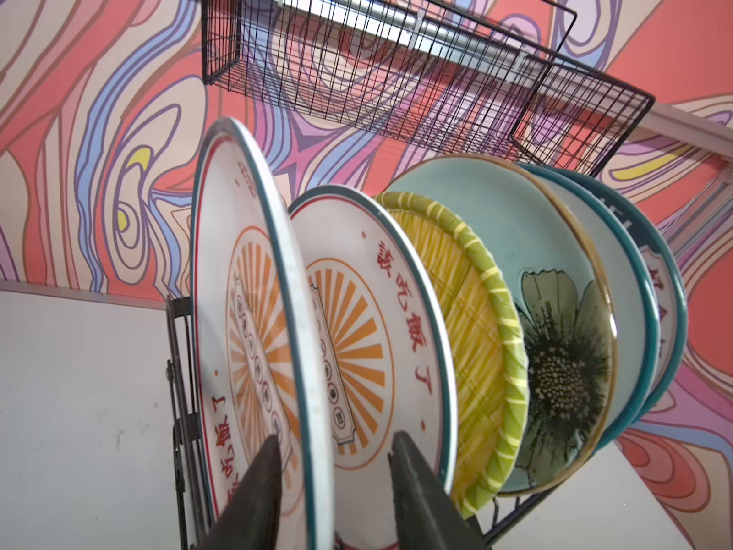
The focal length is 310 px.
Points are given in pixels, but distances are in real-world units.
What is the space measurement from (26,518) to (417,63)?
2.108 ft

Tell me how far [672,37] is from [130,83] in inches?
27.47

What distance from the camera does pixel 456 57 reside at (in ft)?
1.218

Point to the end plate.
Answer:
(243, 285)

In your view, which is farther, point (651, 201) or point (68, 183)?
point (651, 201)

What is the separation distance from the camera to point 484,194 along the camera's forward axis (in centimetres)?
18.3

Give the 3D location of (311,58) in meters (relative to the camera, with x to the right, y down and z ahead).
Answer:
(-0.072, -0.256, 0.382)

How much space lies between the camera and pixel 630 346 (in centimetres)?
17.3

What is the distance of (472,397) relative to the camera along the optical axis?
0.464ft

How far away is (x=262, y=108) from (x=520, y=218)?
36.9 cm

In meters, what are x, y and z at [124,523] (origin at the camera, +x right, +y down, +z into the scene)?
(-0.251, 0.241, 0.291)

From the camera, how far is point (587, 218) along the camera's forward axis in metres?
0.183

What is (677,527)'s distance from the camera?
57.8cm

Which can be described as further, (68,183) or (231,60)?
(68,183)

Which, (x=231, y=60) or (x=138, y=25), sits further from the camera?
(x=138, y=25)

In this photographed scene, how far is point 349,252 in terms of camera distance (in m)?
0.157

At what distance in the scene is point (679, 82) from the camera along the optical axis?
483 millimetres

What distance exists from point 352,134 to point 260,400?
0.381 meters
